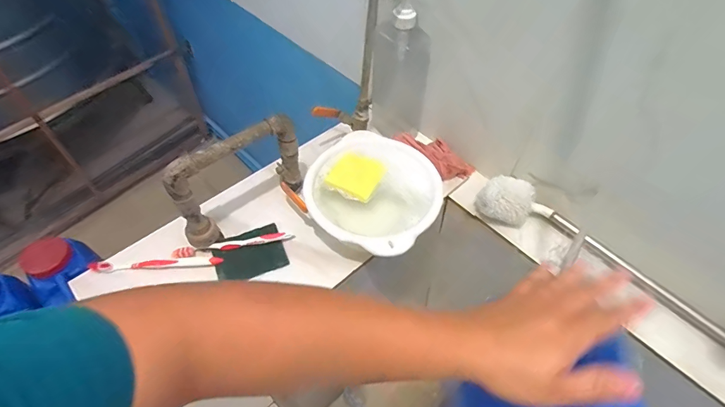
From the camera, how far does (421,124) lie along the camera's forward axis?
74.5cm

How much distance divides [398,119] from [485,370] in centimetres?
54.4

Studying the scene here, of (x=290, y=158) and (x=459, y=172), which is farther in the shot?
(x=459, y=172)

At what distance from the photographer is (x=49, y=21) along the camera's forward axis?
4.406 feet

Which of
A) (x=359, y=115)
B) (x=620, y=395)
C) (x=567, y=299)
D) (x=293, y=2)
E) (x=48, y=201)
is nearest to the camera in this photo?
(x=620, y=395)

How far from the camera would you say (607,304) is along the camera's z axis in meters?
0.339

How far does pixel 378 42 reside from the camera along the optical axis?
681 mm

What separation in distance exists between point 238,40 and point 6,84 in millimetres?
773

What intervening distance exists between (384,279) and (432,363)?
0.339 meters

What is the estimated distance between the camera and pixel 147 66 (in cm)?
152.4

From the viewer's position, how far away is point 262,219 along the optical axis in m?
0.640

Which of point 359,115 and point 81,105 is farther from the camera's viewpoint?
point 81,105

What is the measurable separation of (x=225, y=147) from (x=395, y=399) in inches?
25.86

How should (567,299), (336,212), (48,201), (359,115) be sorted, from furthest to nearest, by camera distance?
1. (48,201)
2. (359,115)
3. (336,212)
4. (567,299)

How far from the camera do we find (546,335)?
31.6 centimetres

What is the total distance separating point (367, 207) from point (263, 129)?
0.621ft

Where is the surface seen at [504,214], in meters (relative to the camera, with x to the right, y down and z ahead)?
(0.220, 0.017, 0.607)

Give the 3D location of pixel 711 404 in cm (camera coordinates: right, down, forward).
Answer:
(53.5, 30.9, 60.1)

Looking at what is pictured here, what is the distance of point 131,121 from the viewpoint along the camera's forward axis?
1747mm

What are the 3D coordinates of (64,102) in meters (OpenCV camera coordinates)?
(-1.069, -0.362, 1.405)

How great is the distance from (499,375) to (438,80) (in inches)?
19.50

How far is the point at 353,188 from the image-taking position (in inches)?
23.65

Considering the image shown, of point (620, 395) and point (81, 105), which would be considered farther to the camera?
point (81, 105)
